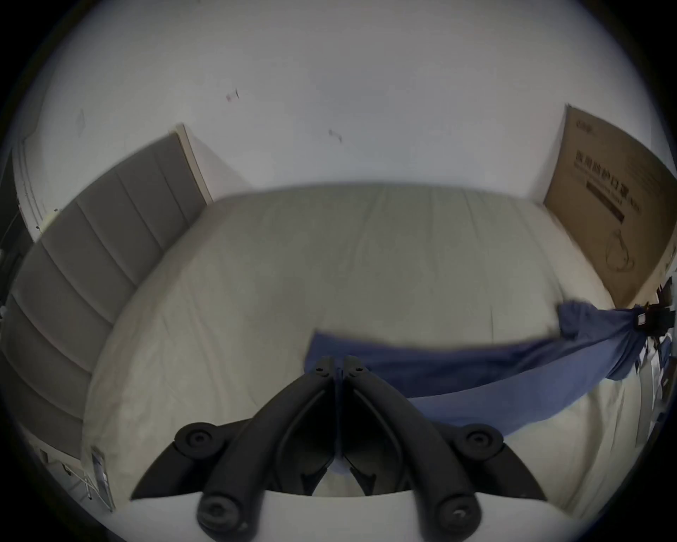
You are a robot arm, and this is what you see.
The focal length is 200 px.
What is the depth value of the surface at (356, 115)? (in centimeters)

~49.6 centimeters

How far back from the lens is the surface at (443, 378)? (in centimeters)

~20.7 centimeters

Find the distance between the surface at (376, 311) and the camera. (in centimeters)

~29.2 centimeters

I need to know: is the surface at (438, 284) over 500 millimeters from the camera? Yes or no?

no

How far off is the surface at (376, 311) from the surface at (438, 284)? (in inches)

~4.7 inches

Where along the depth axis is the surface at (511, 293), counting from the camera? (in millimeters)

~277 millimeters

